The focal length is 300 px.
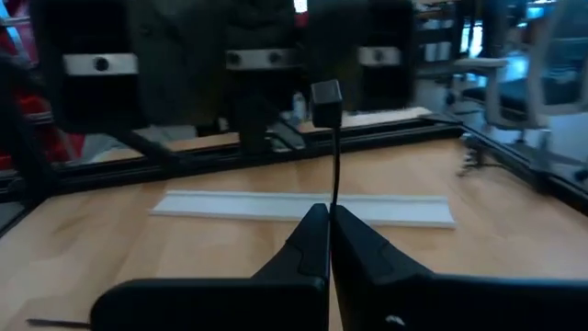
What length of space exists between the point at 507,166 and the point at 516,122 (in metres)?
1.393

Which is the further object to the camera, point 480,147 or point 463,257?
point 480,147

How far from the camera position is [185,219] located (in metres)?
0.400

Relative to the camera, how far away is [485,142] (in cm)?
45.9

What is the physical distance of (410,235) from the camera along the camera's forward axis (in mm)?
330

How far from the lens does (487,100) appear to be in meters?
1.582

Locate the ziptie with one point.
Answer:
[337, 158]

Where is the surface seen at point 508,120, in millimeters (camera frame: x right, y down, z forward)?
(1107, -236, 1546)

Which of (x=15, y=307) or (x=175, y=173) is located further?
(x=175, y=173)

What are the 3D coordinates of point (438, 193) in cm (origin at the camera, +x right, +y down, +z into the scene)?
(18.7, 3.6, 39.2)

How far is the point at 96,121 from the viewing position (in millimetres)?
136

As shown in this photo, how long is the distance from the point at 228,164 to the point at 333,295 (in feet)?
1.019

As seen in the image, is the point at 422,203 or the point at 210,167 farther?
the point at 210,167

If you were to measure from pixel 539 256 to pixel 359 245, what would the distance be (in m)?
0.314

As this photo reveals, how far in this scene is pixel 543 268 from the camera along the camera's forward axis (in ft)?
0.904

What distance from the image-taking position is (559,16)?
4.234 ft

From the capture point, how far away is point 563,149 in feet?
6.610

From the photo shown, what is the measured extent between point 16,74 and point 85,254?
0.273 meters
